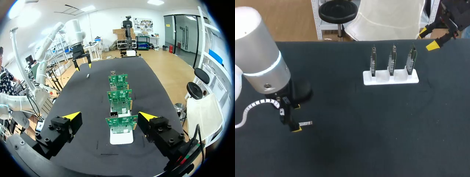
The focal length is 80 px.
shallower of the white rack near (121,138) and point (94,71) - The white rack near (121,138)
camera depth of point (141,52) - 121.6 in
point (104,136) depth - 9.3 in
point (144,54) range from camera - 111.5 in
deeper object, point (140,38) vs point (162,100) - Point (140,38)
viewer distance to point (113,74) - 10.5 in
